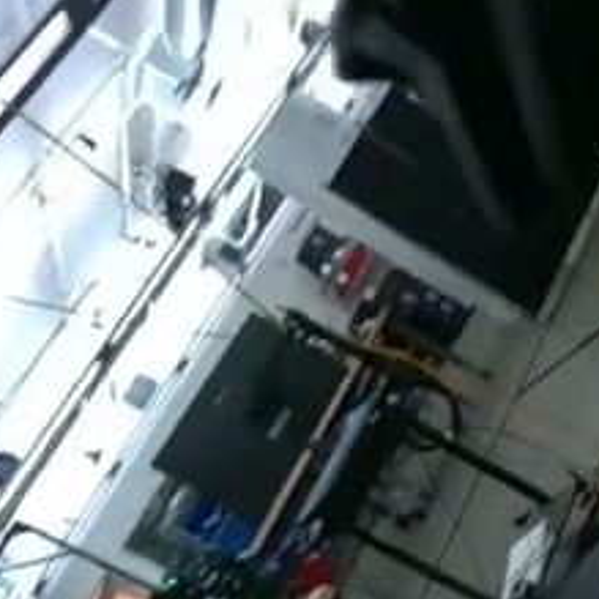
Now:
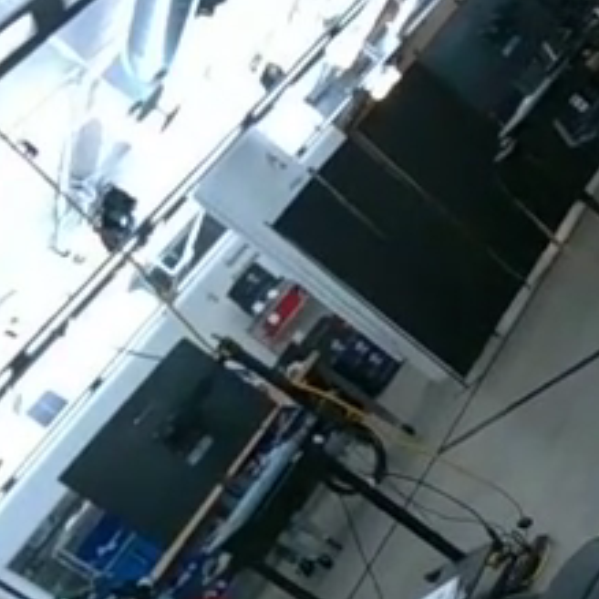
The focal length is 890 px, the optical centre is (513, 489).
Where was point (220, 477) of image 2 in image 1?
[305, 444]
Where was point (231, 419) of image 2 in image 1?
[306, 390]
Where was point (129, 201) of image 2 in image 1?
[189, 180]
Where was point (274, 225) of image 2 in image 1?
[331, 186]
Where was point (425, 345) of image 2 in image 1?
[494, 288]
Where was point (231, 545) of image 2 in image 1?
[320, 512]
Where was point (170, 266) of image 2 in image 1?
[237, 239]
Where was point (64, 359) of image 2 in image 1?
[147, 344]
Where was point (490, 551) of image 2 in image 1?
[575, 491]
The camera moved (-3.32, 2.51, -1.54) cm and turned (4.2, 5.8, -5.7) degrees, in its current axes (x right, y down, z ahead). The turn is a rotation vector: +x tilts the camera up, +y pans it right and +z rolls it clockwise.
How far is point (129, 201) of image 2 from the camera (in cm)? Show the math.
In image 1: (189, 180)
Lens distortion: small
With the camera's turn undone = (189, 180) rotated by (-4.2, -5.8, 5.7) degrees = (122, 205)
Shift in x = 122 - 129 = -7 px, too small to triangulate
Depth: about 441.3 cm
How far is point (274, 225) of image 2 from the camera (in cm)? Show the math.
In image 1: (331, 186)
Lens distortion: small
With the camera's turn undone = (331, 186) rotated by (-4.2, -5.8, 5.7) degrees = (269, 230)
Shift in x = 269 - 274 = -5 px, too small to triangulate
Depth: about 464.7 cm
